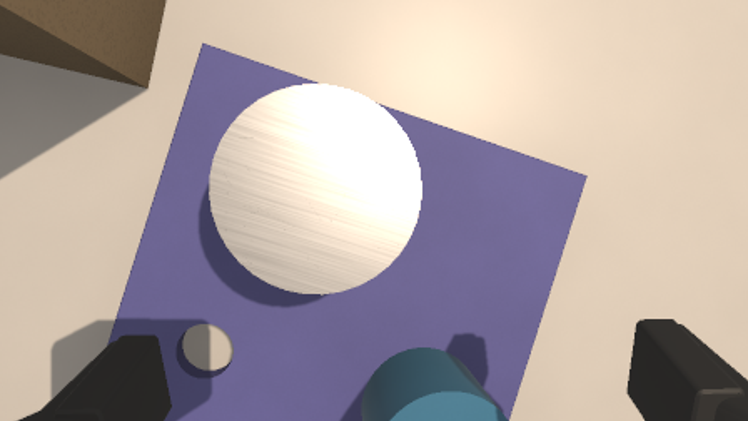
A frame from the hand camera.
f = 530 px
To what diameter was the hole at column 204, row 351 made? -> 2 centimeters
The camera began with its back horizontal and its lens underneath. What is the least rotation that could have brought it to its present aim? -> 5°
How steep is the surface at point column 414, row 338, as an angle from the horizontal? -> 1°
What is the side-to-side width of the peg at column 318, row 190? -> 5 centimeters
